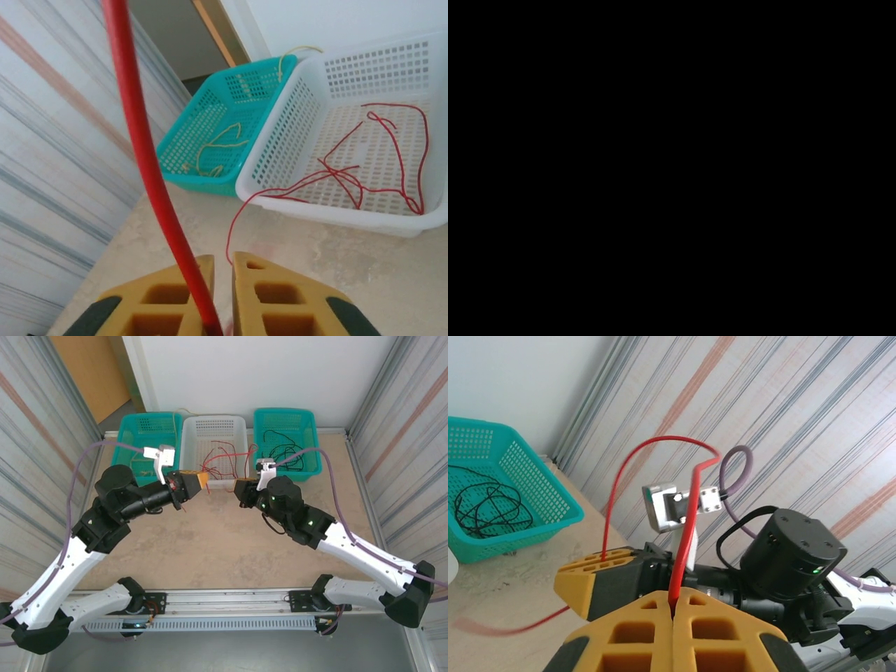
Please identify which of point (x=819, y=511) and point (x=481, y=576) is nearest the camera. point (x=481, y=576)
What is the distance between the camera and point (x=539, y=638)? 0.476 m
distance from camera to point (x=549, y=407)? 0.850 m
Is it more than 1 m from the camera to point (x=734, y=436)? Write 1 for yes and 0 for no. 0
Tell me which of point (x=653, y=354) and point (x=531, y=554) sits nearer to the lens. point (x=531, y=554)
